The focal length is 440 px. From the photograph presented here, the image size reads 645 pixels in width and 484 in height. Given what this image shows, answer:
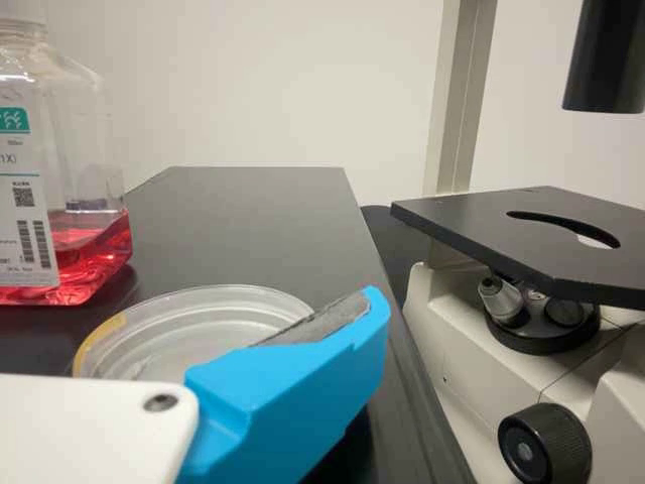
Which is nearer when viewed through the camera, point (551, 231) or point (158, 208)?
point (551, 231)

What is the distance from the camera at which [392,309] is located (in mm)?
240

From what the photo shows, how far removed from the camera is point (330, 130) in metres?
1.032

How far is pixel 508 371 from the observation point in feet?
0.994

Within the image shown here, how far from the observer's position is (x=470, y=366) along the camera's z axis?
1.113 ft

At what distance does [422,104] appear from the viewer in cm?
101.3

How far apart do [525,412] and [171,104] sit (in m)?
0.973

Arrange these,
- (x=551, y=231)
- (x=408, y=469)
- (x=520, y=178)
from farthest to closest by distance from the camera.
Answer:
(x=520, y=178)
(x=551, y=231)
(x=408, y=469)

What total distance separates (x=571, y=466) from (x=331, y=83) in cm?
90.0

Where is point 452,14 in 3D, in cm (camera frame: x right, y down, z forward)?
(10.7, -18.9, 37.0)

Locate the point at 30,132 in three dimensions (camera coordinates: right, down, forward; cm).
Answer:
(-13.6, -5.1, 20.7)

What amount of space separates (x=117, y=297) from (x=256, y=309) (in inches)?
3.69

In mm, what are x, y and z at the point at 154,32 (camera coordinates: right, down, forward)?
(-364, -451, 959)

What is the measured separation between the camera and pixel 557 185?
1.077 meters

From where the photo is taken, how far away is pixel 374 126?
103.0 centimetres

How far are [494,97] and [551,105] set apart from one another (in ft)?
0.438

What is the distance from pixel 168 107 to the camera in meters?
1.014

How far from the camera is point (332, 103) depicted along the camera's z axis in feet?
3.317

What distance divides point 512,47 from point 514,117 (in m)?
0.149

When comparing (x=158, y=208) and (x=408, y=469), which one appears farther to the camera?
(x=158, y=208)

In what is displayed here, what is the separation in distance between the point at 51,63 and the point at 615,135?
3.792 feet

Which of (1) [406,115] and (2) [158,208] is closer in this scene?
(2) [158,208]

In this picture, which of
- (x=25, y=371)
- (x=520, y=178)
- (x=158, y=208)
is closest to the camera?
(x=25, y=371)
